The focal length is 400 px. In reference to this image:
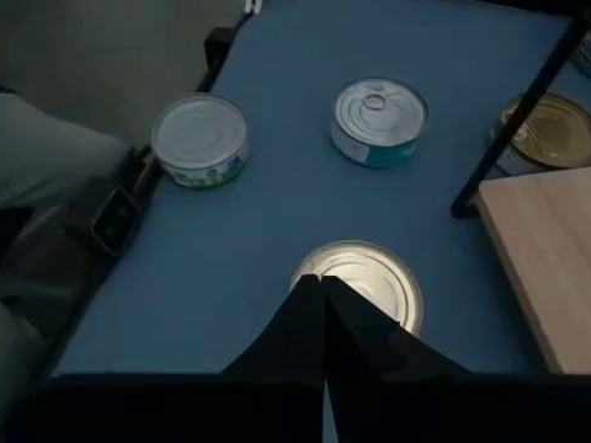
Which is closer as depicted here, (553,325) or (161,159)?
(553,325)

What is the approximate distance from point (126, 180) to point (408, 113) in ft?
0.797

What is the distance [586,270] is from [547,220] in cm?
4.0

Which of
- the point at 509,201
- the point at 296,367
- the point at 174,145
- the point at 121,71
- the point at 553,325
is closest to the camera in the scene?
the point at 296,367

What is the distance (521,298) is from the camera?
26.3cm

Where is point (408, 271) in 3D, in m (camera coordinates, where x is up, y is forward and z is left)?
(-0.033, 0.268, -0.074)

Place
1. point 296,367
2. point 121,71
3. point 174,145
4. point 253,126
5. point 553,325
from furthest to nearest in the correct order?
point 121,71, point 253,126, point 174,145, point 553,325, point 296,367

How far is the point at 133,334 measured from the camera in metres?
0.287

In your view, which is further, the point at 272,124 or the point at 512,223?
the point at 272,124

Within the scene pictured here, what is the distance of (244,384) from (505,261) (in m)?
0.281

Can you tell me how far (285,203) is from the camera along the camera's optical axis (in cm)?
34.3

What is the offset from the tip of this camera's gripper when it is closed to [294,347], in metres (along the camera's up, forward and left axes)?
(-0.002, -0.043, 0.008)

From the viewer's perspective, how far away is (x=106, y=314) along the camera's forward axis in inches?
11.53

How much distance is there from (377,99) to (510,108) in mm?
114

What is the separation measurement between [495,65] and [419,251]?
24.3 cm

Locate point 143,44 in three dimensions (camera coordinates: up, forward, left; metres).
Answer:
(0.738, 1.654, 0.636)

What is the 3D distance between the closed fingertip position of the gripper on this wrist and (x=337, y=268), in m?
0.161

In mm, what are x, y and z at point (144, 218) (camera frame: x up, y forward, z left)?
(3, 331, 126)

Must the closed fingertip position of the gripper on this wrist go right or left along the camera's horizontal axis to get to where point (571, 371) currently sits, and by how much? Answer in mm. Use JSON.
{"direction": "right", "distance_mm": 154}

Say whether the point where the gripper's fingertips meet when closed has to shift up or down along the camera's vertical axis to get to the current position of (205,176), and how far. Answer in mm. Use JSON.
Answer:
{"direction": "up", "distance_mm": 56}

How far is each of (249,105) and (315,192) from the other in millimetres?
119

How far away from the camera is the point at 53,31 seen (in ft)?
5.568

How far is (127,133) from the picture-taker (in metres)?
1.432

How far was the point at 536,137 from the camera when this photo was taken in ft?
1.112

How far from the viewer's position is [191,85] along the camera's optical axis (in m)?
1.546

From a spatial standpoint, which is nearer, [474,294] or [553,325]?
[553,325]

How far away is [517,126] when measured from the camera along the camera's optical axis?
9.62 inches
